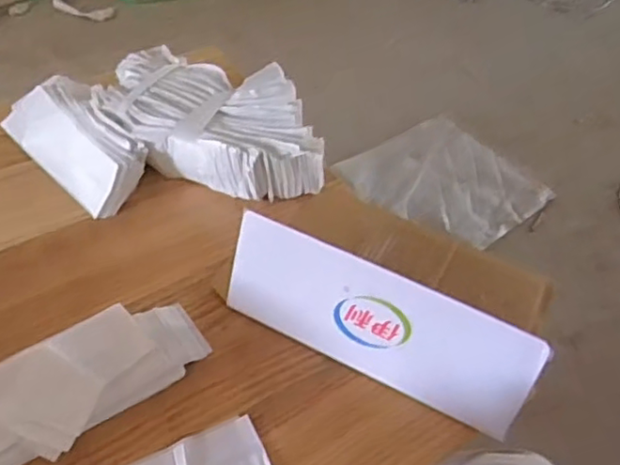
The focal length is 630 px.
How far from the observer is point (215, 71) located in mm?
908

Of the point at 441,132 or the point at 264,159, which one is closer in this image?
the point at 264,159

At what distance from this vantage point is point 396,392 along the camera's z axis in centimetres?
66.1

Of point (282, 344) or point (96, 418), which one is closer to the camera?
point (96, 418)

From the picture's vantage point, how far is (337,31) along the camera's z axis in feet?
6.871

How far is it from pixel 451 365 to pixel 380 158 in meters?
1.097

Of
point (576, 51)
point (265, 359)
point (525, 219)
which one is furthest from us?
point (576, 51)

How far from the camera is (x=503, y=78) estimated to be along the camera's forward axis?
1902 mm

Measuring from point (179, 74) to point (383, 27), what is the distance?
4.980ft

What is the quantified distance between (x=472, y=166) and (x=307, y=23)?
816mm

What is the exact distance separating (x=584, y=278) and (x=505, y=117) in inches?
25.92

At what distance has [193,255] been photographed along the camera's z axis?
0.769 m

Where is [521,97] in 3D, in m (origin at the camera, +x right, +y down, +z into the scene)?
(0.627, -0.400, 1.841)

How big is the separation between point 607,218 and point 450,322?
3.911 feet

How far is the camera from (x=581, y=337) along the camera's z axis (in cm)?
145.0

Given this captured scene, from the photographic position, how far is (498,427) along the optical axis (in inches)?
24.88

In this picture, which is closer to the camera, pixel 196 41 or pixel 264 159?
pixel 264 159

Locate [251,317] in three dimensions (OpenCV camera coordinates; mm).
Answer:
(-66, 97, 711)

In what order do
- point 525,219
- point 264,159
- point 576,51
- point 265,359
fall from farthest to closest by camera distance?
1. point 576,51
2. point 525,219
3. point 264,159
4. point 265,359

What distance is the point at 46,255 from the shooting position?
76.2 cm

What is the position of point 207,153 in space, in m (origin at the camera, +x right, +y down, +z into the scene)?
(-0.129, -0.099, 0.789)

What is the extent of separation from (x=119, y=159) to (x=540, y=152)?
134.9cm

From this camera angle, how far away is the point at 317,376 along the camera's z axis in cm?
67.0
